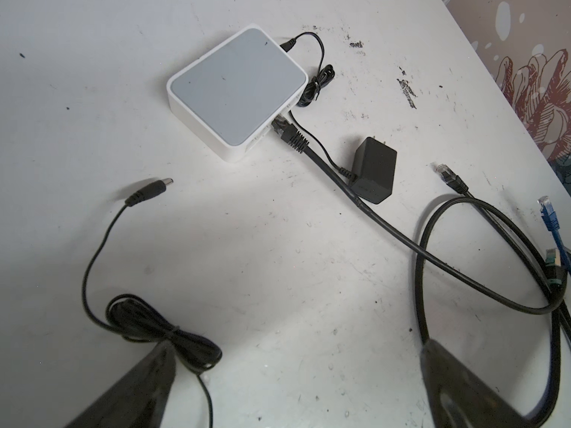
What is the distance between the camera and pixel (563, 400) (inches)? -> ~10.2 inches
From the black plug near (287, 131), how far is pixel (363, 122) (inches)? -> ~4.6 inches
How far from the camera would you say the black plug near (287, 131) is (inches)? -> ~8.4 inches
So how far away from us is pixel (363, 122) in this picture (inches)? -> ~11.2 inches
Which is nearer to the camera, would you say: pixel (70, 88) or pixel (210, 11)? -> Pixel (70, 88)
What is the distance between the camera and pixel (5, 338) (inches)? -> ~5.1 inches
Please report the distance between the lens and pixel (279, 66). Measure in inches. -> ~8.5 inches
